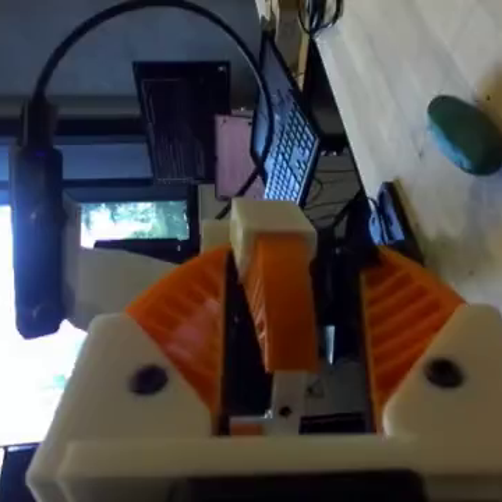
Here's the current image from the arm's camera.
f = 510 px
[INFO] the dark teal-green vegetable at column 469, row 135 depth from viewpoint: 32.2 cm.
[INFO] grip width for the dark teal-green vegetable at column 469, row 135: 3.6 cm.
